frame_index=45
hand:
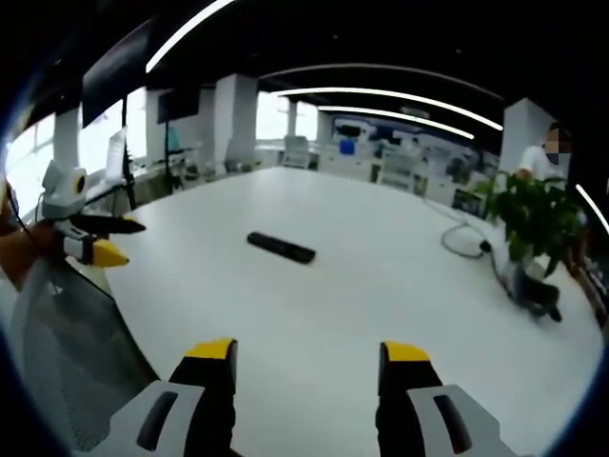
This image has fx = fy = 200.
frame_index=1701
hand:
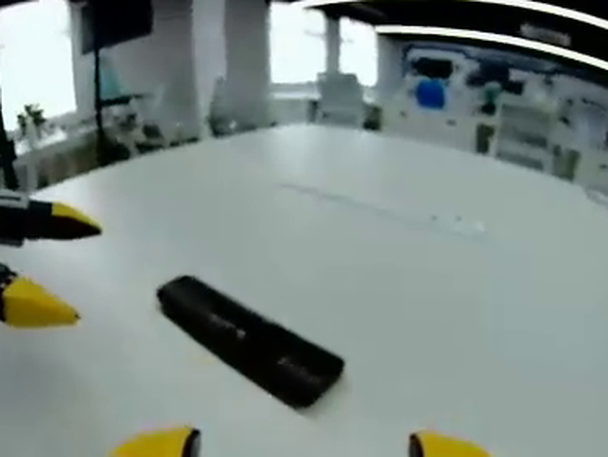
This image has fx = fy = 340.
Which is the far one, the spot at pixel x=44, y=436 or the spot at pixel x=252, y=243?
spot at pixel x=252, y=243
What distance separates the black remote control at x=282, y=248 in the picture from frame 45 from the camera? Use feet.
1.3
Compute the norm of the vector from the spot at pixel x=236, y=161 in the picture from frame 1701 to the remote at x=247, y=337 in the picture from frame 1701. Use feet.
1.7
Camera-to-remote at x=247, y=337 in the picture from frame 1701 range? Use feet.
0.7
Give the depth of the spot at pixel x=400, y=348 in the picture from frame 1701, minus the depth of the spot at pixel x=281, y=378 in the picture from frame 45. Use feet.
0.1
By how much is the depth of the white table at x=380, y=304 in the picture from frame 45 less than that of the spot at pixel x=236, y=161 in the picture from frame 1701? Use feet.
1.2
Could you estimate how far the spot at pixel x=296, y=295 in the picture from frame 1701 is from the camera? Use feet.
0.9
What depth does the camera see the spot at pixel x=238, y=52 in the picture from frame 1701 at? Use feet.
11.6
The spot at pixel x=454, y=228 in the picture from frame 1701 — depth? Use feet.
1.3
